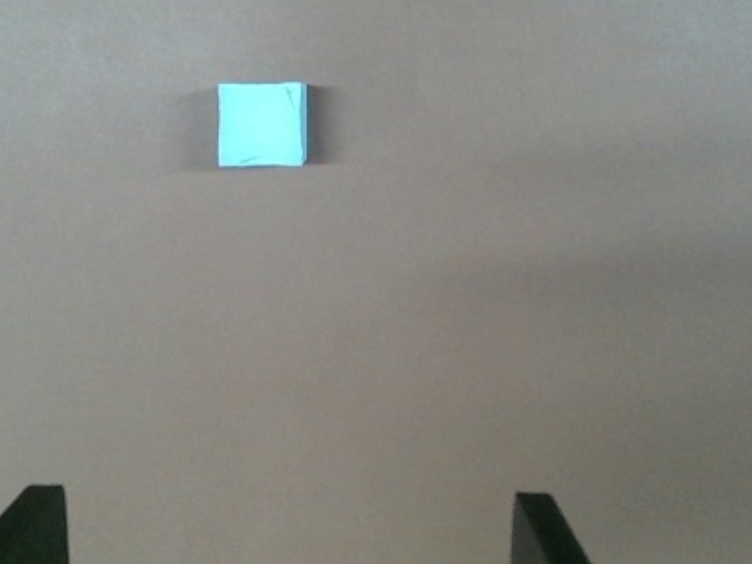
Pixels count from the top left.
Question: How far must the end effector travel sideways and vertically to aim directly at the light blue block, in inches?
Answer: 1.8 inches to the left, 5.0 inches up

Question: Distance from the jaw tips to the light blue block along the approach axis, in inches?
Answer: approx. 15.5 inches

